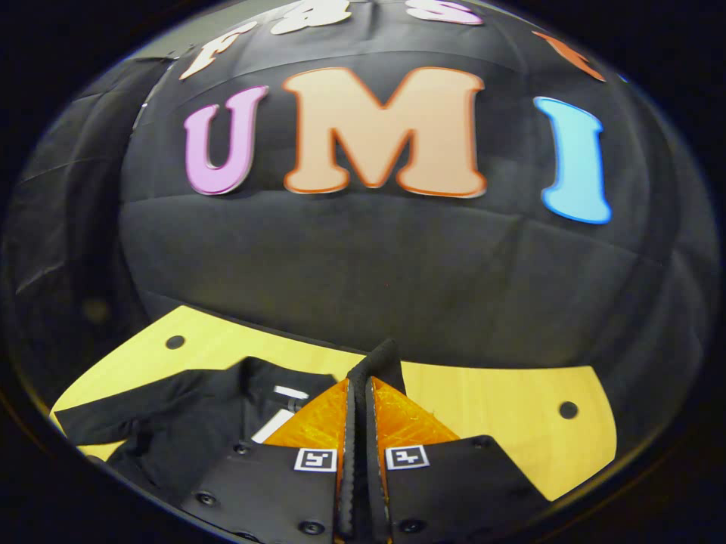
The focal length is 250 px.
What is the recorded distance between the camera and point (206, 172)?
0.407 meters

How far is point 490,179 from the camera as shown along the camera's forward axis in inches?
13.44

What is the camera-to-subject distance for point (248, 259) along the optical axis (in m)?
0.471

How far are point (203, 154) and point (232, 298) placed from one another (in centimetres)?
37.2

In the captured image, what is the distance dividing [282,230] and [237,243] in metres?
0.110

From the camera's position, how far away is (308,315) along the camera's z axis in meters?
0.505

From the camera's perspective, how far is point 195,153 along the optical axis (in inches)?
15.28

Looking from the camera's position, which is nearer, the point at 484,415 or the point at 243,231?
the point at 484,415

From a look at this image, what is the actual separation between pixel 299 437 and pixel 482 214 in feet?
1.358

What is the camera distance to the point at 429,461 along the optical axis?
55mm

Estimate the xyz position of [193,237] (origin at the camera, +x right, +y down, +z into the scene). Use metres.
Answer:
(-0.373, -0.098, 0.456)

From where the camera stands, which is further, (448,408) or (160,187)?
(160,187)

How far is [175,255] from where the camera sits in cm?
46.7

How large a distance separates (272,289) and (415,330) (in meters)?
0.312

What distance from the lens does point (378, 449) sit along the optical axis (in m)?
0.068

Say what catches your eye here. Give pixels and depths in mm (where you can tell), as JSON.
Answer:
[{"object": "yellow table", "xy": [504, 415], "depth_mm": 282}, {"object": "white neck tag", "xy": [289, 392]}, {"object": "black garment", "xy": [193, 430]}]

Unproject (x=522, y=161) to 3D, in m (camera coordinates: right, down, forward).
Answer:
(0.261, -0.215, 0.312)

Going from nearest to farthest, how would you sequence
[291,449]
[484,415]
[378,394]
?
1. [291,449]
2. [378,394]
3. [484,415]
